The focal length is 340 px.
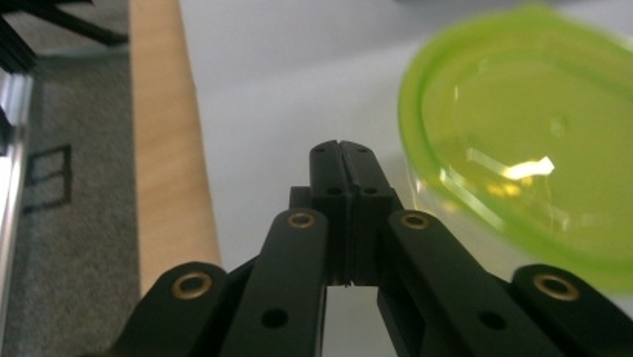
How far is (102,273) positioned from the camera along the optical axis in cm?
92.3

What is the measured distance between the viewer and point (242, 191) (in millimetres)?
162

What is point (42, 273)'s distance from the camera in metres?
0.930

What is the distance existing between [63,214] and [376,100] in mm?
1155

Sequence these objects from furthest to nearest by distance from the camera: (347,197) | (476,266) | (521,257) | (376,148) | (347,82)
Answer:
(347,82) → (376,148) → (521,257) → (347,197) → (476,266)

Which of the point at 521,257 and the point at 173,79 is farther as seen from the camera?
the point at 173,79

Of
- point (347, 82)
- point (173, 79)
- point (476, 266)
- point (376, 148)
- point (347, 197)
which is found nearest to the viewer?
point (476, 266)

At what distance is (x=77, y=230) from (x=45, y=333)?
27.7cm

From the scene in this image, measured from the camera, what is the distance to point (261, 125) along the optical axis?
18.1cm

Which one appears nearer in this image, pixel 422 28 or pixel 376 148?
pixel 376 148

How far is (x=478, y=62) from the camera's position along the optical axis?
165mm

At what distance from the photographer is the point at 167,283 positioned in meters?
0.061

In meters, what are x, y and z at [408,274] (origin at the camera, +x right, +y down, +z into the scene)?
(0.018, 0.019, 0.066)

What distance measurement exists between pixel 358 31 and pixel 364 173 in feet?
0.514

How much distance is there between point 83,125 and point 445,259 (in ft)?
4.567

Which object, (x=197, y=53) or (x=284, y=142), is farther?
(x=197, y=53)

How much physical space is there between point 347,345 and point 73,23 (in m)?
1.484

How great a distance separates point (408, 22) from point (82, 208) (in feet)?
3.690

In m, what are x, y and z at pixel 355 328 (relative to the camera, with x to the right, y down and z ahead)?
(0.016, 0.061, 0.134)

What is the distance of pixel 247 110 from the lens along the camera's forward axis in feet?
0.613

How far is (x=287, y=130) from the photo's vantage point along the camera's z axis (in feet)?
0.590

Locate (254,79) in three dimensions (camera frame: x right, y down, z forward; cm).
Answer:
(-3.7, -5.9, 19.9)

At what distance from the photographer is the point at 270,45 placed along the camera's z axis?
0.213 m
